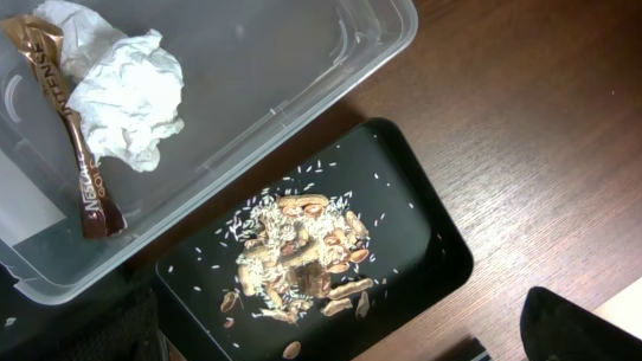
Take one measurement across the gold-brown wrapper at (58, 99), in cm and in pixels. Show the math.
True span ≈ 17.1 cm
Edge pixels: (25, 16), (112, 233)
Apparent span = √((112 - 25)² + (233 - 16)²) = 234 px
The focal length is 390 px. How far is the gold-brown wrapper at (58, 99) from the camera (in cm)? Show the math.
Distance = focal length · true span / apparent span = 390 · 17.1 / 234 = 28.5 cm
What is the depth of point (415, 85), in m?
0.373
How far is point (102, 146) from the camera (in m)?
0.290
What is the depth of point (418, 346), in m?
0.421
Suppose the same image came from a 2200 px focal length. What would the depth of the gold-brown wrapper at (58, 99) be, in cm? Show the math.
Distance = focal length · true span / apparent span = 2200 · 17.1 / 234 = 160.8 cm
